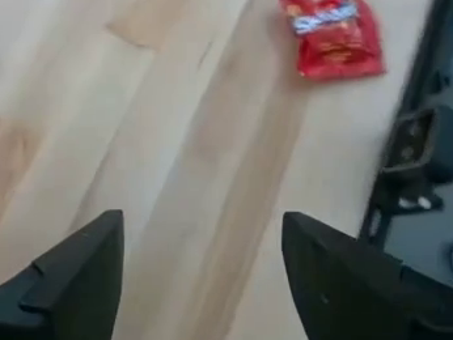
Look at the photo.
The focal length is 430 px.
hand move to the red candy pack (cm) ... 11.6 to the right, 3.8 up, 23.3 forward
